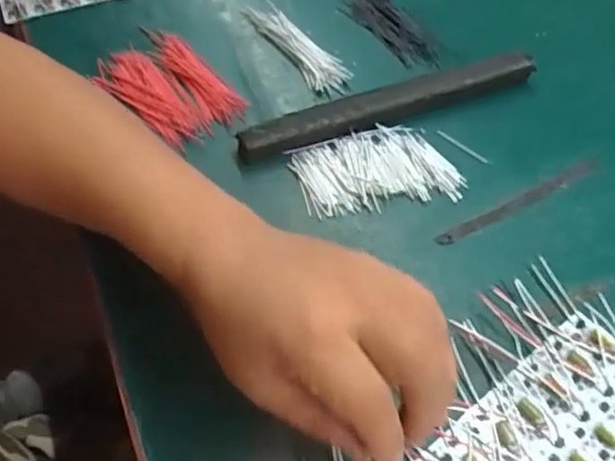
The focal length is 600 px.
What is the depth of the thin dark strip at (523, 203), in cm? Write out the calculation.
Opposite edges: (438, 243), (594, 163)
Real size ≈ 11.9 cm
Size in pixels = √((594 − 438)² + (243 − 163)²) = 175 px
Distance = focal length × real size / size in pixels = 600 × 11.9 / 175 = 40.8 cm
